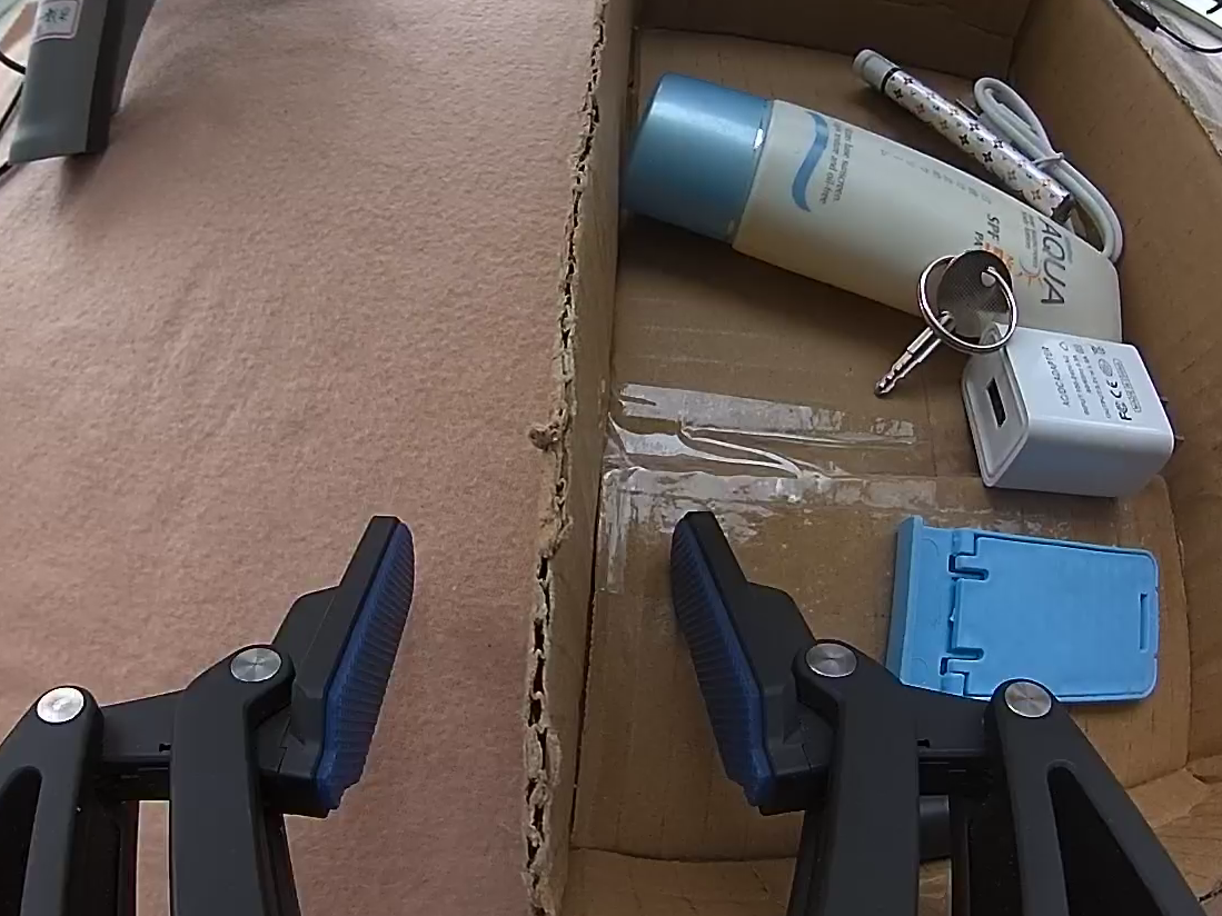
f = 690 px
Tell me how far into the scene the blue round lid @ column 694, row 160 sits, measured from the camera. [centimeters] 14.9 centimeters
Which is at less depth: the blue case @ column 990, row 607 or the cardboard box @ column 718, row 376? the blue case
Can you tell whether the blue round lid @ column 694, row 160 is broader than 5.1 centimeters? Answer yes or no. no
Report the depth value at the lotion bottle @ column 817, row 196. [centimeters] 14.3 centimeters
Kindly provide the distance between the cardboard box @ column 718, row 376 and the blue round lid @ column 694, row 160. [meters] 0.049 meters
